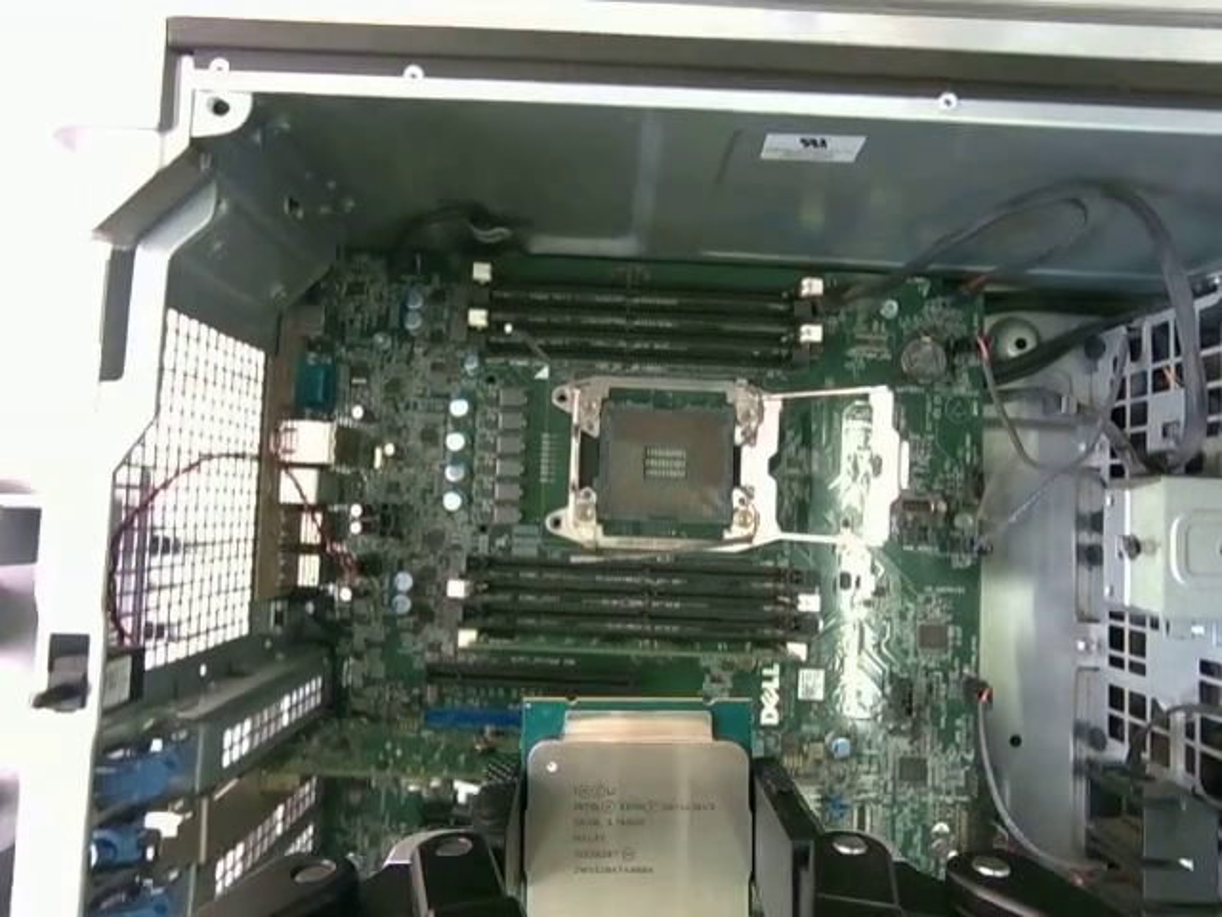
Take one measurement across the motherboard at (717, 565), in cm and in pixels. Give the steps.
Real size: about 30.1 cm
Edge pixels: (286, 559), (977, 569)
Apparent size = sqrt((977 - 286)^2 + (569 - 559)^2) = 691 px
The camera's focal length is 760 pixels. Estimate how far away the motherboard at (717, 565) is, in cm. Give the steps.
Distance from the camera = focal length * real size / apparent size = 760 * 30.1 / 691 = 33.1 cm
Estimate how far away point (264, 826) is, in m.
0.27
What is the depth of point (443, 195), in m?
0.28
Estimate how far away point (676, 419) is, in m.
0.33
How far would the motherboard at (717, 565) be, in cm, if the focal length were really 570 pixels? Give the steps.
Distance from the camera = focal length * real size / apparent size = 570 * 30.1 / 691 = 24.8 cm
